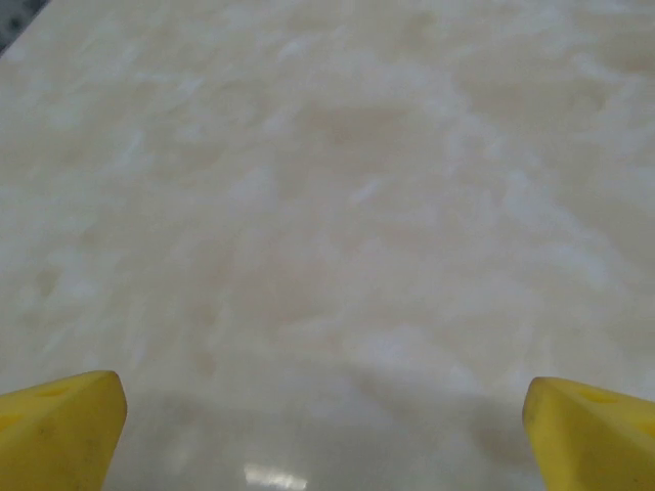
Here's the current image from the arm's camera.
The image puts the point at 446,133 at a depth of 18.6 centimeters.
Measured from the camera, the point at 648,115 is 18.3 centimeters away.
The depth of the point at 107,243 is 16.8 centimeters.
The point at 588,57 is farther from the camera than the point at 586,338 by 6.9 centimeters.
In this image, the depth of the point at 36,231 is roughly 17.4 centimeters.
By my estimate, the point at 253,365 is 13.9 centimeters from the camera.
